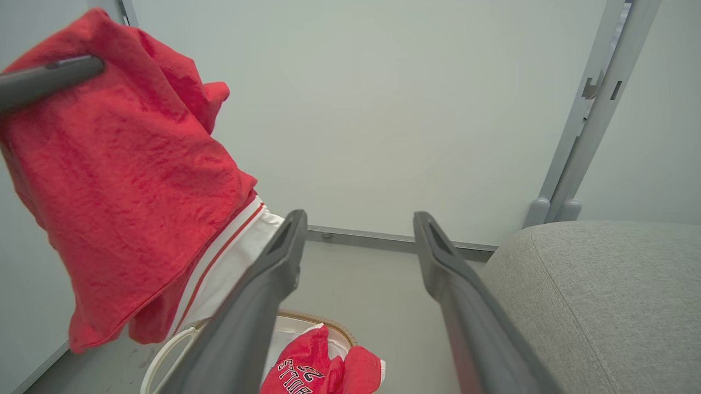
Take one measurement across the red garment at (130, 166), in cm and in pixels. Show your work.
Physical span ≈ 20.0 cm
Opposite edges: (79, 19), (178, 300)
Span in pixels = √((178 - 79)² + (300 - 19)²) = 298 px
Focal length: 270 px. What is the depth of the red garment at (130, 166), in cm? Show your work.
Depth = focal length · physical span / span in pixels = 270 · 20.0 / 298 = 18.1 cm
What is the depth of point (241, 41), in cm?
55.9
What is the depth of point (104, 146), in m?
0.17
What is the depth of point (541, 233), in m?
0.36
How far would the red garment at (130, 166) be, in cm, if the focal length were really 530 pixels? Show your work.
Depth = focal length · physical span / span in pixels = 530 · 20.0 / 298 = 35.6 cm
